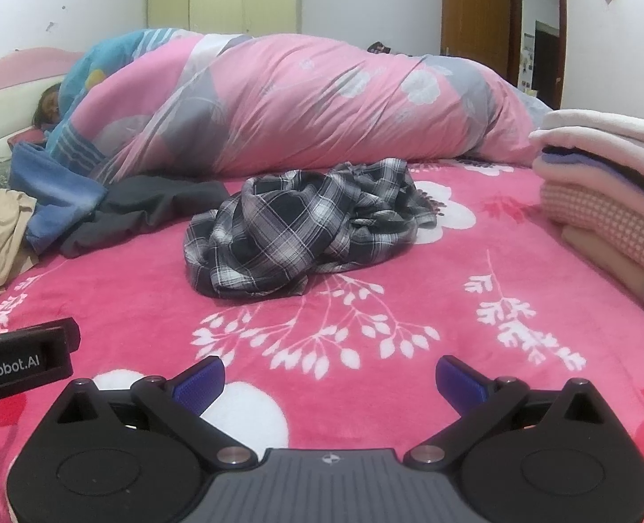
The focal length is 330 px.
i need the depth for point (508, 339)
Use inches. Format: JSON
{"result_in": 10.0}
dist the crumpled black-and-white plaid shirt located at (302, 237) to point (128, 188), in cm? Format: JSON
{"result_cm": 43.6}
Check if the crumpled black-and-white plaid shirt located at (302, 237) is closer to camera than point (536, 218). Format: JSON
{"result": true}
